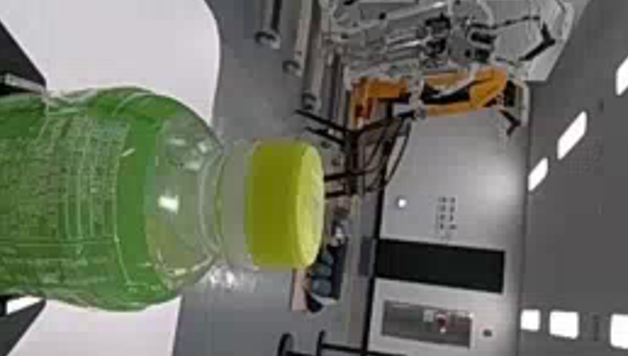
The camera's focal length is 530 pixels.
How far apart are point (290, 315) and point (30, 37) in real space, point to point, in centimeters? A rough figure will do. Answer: Somewhere around 433 centimeters.
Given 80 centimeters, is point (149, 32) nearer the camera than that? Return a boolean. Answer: true
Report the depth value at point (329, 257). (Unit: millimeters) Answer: The depth is 4969 millimeters.
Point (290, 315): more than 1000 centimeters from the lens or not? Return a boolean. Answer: false
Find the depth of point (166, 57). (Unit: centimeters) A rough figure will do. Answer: About 36 centimeters.
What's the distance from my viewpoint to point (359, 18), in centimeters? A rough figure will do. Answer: Close to 451 centimeters.
